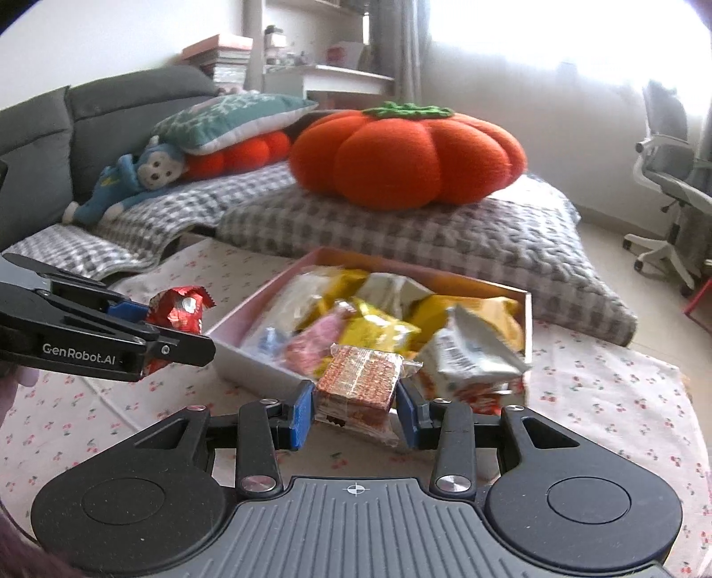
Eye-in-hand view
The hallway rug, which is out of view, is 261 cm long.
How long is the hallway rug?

The hallway rug is 261 cm long.

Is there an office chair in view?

Yes, an office chair is at the right side of the photo.

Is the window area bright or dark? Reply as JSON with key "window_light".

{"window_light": "bright"}

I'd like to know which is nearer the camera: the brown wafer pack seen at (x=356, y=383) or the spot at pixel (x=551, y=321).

The brown wafer pack seen at (x=356, y=383).

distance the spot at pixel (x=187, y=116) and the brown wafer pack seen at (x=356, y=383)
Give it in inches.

About 30.6 inches.

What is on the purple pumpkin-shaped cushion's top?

The pumpkin-shaped cushion is orange, not purple, and it has a green piece on top.

